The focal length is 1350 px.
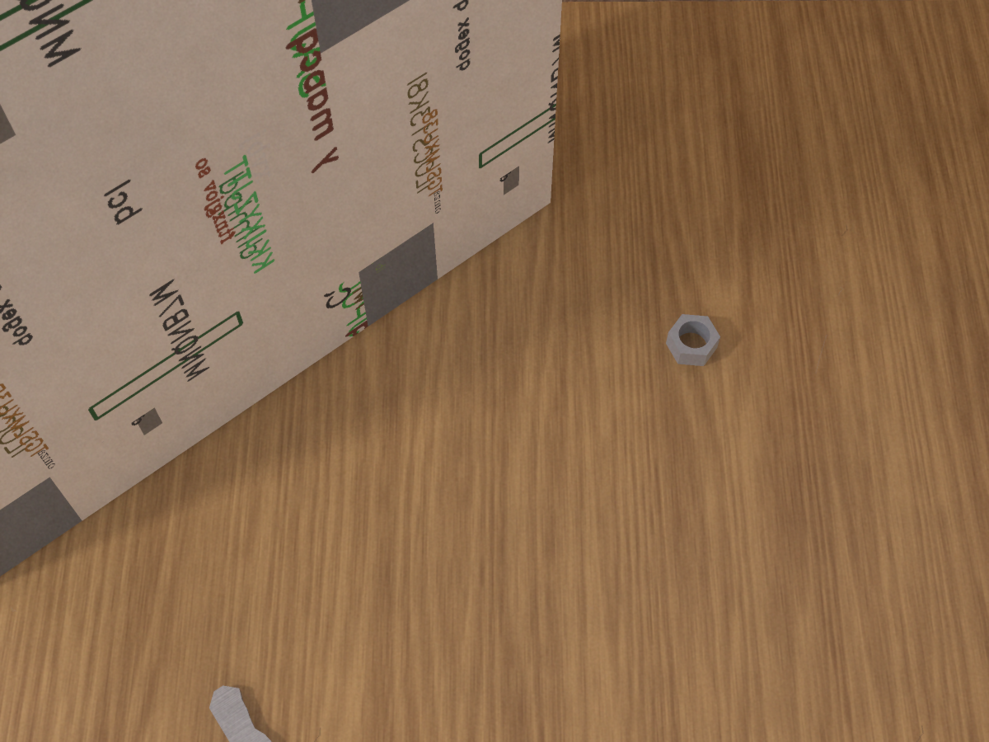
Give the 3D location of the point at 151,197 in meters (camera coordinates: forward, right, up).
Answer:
(0.285, -0.073, 0.037)

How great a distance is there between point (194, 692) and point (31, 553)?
0.196ft

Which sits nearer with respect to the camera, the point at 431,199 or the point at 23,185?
the point at 23,185

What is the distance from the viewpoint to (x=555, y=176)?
417 mm

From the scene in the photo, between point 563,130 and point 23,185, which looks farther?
point 563,130

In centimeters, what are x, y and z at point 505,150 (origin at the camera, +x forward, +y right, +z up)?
(37.1, 0.3, 6.1)

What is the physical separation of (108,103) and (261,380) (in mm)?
128

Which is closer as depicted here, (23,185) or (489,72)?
(23,185)

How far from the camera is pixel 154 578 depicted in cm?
35.7

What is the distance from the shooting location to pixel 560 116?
0.429 m

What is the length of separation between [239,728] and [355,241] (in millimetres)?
127

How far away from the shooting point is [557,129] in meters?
0.426

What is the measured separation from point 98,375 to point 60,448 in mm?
25

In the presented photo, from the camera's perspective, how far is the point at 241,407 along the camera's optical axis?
37.7cm

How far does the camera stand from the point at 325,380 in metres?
0.384

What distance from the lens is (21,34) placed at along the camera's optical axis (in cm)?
23.1

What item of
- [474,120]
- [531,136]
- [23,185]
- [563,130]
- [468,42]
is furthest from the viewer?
[563,130]

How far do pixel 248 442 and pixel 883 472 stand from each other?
176 millimetres

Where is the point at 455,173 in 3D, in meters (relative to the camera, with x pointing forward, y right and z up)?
(0.362, -0.011, 0.053)

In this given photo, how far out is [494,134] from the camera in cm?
36.1

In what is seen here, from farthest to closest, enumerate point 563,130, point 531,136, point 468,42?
point 563,130 > point 531,136 > point 468,42

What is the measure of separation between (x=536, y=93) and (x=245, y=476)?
13.1 centimetres

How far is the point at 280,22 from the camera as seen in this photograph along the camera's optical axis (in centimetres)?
27.3
